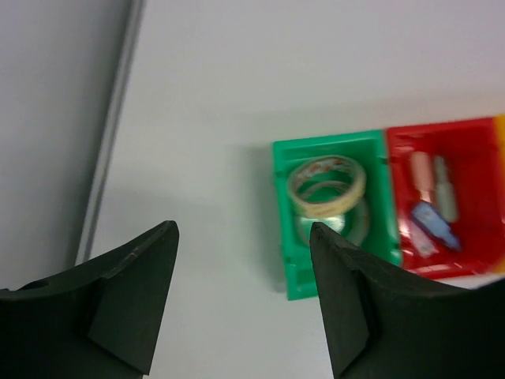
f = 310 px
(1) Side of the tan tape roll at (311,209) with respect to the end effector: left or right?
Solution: right
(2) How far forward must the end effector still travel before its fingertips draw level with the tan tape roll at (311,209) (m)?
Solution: 0.106
